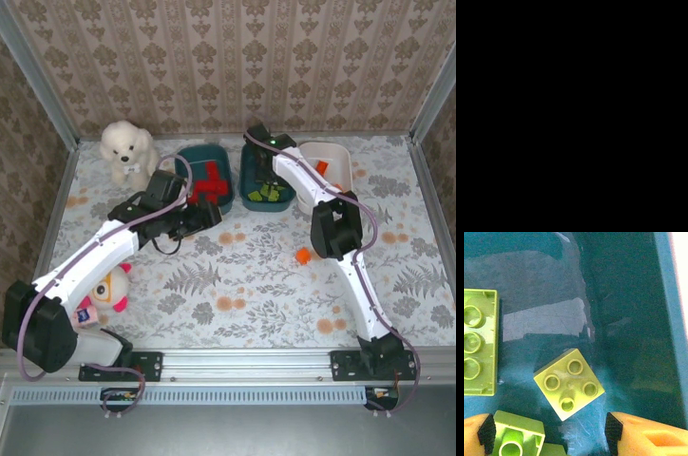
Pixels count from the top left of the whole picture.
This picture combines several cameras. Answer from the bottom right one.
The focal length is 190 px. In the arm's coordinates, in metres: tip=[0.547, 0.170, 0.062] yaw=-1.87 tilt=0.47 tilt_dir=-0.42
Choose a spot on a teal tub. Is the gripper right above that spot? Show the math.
Teal tub: pixel (635, 290)
Where the gripper would land: (546, 402)
Gap right in the picture ≈ 0.039 m
Gap up in the picture ≈ 0.061 m
Picture right, in the arm's axes = (cos(yaw), sin(yaw)) = (cos(-1.87), sin(-1.87)) = (-0.295, -0.956)
Picture up, in the arm's axes = (-sin(yaw), cos(yaw)) = (0.956, -0.295)
Move = gap right × picture right + gap up × picture up = 0.039 × (-0.295, -0.956) + 0.061 × (0.956, -0.295) = (0.047, -0.055) m
Goal = tip + move = (0.547, 0.170) + (0.047, -0.055) = (0.594, 0.115) m
Length of the move = √(0.047² + (-0.055)²) = 0.072 m
Lined up (within 0.02 m)? 0.072 ≥ 0.02, so no
